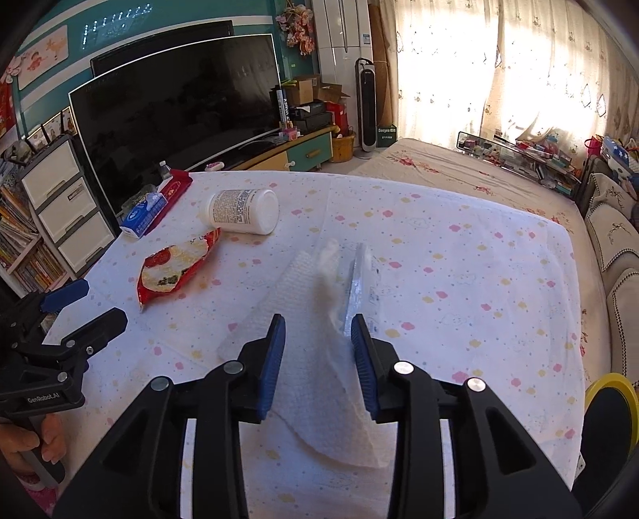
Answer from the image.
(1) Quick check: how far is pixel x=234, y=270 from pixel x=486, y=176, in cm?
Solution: Around 190 cm.
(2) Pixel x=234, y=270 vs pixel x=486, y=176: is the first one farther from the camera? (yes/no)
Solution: No.
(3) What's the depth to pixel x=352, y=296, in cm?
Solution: Around 18 cm.
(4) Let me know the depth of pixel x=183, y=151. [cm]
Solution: Around 128 cm.
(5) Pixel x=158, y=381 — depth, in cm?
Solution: Around 6 cm.
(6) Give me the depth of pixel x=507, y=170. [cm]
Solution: Around 151 cm.
